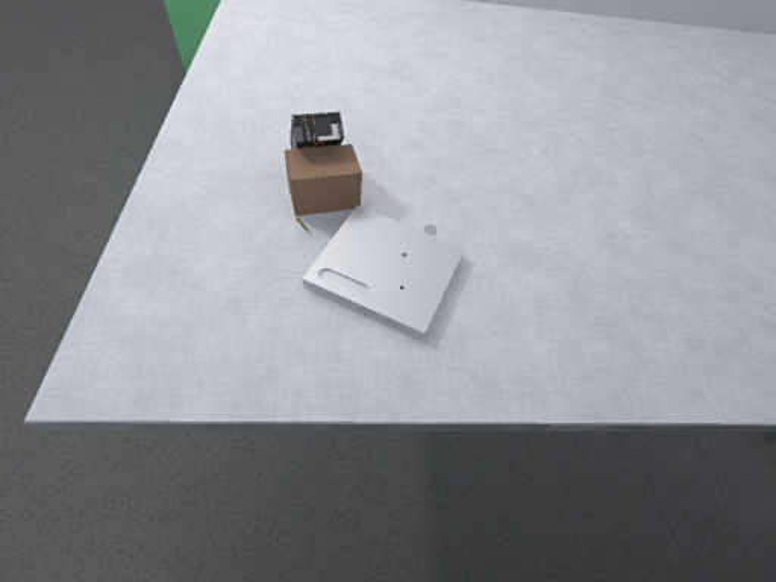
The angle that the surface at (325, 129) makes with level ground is 39°.
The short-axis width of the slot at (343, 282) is 2.2 centimetres.
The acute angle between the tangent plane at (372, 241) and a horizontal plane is 0°.
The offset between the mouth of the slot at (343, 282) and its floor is 0.5 centimetres.
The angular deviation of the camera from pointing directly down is 35°.
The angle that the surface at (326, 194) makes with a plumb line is 0°.
